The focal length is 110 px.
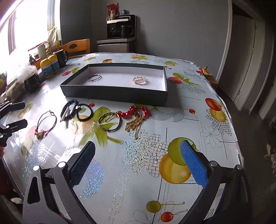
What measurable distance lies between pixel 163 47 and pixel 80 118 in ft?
4.681

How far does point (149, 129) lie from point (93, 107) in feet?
0.454

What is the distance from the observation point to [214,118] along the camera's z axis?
0.214 meters

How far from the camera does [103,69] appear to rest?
0.369 meters

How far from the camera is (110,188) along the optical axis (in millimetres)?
117

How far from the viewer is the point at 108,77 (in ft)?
1.124

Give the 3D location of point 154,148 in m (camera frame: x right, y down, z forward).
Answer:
(0.028, 0.059, 0.165)

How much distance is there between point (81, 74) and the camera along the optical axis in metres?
0.337

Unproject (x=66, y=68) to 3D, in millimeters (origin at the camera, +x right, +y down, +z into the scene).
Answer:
(-400, -254, 475)

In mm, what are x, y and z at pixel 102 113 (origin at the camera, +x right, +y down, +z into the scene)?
(-74, 1, 222)

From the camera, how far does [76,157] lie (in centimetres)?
7.4

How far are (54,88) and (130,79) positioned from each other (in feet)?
1.002

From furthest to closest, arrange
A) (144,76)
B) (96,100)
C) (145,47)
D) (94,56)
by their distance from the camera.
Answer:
(145,47)
(94,56)
(144,76)
(96,100)

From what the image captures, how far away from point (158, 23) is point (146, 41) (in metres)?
0.330

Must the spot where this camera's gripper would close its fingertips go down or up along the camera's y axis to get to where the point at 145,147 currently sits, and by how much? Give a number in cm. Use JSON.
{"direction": "down", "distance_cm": 2.0}

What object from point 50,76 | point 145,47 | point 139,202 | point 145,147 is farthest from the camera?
point 145,47

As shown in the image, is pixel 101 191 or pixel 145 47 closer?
pixel 101 191

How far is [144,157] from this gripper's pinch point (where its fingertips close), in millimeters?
42

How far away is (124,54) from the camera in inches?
23.80

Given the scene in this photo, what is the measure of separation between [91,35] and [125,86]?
1598 millimetres

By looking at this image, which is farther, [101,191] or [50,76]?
[50,76]

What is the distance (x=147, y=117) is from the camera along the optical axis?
21.6cm

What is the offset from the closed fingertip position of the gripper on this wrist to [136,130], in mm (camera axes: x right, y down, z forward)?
(-2, -5, 62)

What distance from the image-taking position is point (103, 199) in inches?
4.05

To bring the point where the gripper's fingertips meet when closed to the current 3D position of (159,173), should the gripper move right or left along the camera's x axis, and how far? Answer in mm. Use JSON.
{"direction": "right", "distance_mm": 32}

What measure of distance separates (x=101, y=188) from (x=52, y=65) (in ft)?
2.076

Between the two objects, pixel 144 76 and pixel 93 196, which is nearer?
pixel 93 196
